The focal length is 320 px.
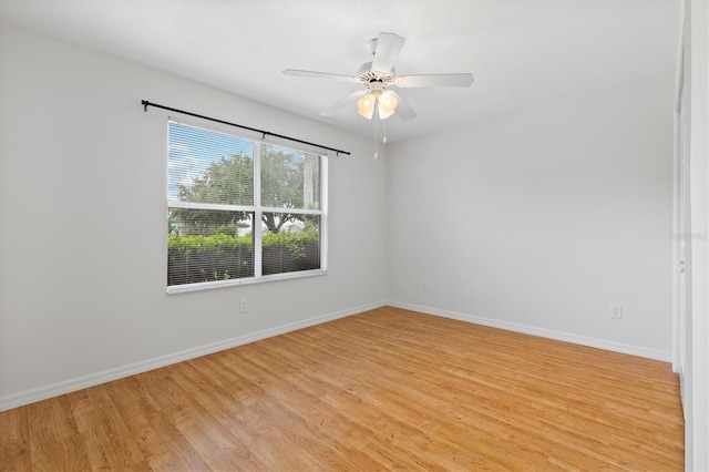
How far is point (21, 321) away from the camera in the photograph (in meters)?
2.13

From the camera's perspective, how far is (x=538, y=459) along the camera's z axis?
1.62 meters

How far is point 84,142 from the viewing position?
2373mm

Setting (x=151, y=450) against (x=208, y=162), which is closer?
(x=151, y=450)

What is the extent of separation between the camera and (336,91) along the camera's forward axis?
312cm

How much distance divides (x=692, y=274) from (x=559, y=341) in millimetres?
2864

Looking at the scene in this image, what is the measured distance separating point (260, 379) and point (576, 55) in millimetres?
3542

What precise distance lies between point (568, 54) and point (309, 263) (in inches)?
128

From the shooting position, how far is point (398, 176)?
192 inches

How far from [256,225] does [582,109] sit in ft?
11.8

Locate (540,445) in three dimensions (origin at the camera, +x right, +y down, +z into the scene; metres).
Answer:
(1.00, 1.13, 1.72)

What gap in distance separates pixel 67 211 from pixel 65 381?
122 cm

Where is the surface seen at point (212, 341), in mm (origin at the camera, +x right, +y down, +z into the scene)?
(-1369, 1017, 3074)

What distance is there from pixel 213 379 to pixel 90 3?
2.66 meters

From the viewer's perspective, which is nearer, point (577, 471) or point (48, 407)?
point (577, 471)

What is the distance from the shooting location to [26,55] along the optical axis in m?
2.16

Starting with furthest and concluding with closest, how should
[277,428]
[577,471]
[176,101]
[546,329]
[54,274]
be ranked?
[546,329] → [176,101] → [54,274] → [277,428] → [577,471]

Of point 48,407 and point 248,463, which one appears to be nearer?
point 248,463

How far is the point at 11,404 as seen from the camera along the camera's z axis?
2.08 meters

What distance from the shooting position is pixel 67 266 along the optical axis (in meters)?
2.30

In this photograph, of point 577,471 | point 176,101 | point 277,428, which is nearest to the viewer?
point 577,471

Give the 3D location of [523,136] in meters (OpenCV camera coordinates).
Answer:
(1.94, -1.14, 3.66)

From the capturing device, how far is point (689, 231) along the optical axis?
1130 mm
